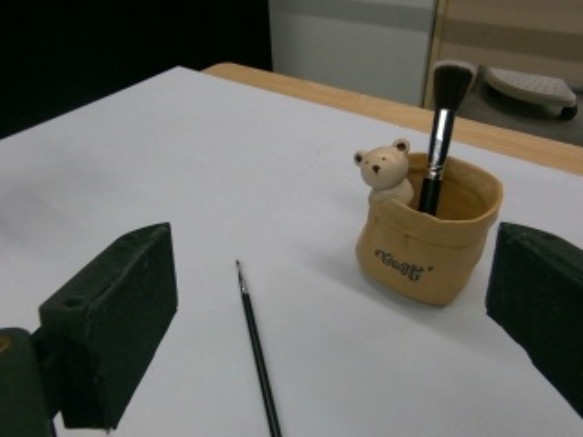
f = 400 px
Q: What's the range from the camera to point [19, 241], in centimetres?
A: About 34.6 centimetres.
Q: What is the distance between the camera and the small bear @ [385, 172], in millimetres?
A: It's about 224 millimetres away.
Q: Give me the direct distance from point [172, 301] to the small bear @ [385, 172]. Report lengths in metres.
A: approx 0.159 metres
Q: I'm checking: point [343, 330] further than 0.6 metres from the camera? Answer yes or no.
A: no
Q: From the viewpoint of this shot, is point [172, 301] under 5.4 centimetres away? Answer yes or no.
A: no
